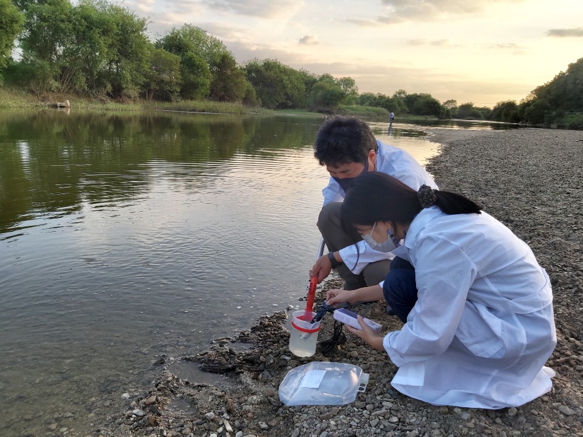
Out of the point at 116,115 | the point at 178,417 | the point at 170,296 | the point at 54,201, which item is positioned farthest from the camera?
the point at 116,115

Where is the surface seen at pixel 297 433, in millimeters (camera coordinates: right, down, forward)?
(33, 1239, 2400)

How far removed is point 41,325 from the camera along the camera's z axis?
3.71m

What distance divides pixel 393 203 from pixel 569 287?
2928 millimetres

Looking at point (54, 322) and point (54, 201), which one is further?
point (54, 201)

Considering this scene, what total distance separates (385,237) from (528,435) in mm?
1234

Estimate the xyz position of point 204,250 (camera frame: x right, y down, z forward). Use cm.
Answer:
(-119, 44, 568)

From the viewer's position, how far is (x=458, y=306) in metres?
2.01

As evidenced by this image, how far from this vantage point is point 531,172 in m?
12.2

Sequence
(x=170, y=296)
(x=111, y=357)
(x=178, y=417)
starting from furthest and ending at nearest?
(x=170, y=296) → (x=111, y=357) → (x=178, y=417)

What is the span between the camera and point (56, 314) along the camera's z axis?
12.8ft

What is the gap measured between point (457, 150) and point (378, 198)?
21.0 metres

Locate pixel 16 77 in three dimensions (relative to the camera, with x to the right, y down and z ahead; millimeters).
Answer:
(-24826, -12701, 37562)

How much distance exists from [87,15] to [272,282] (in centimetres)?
4924

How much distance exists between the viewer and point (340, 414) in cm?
247

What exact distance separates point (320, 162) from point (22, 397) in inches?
106

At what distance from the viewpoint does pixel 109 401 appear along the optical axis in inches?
112

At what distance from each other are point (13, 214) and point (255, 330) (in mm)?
5181

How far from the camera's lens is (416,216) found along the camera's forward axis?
217cm

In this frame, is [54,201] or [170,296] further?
[54,201]

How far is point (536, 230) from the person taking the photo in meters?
6.05

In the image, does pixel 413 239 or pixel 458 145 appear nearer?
pixel 413 239

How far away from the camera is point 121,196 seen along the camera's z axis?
838 cm
